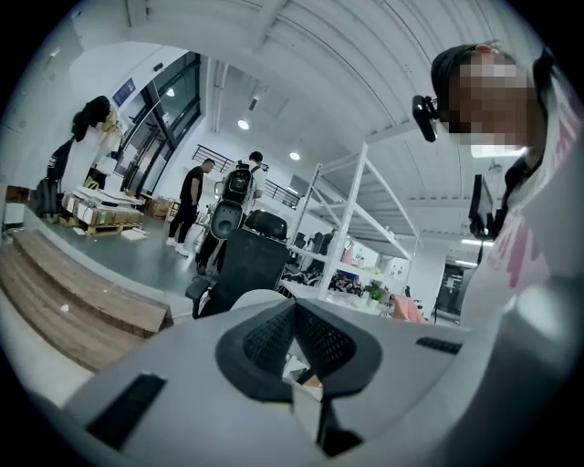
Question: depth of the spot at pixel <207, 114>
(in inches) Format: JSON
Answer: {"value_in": 157.8}

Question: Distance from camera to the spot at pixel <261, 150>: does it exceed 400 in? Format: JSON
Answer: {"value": false}

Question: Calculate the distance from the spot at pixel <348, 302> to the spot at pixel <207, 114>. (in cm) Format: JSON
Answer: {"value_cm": 735.8}

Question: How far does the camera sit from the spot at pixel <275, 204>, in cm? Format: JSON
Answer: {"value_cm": 672.5}

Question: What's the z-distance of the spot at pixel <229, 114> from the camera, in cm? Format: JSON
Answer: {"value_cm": 426.2}

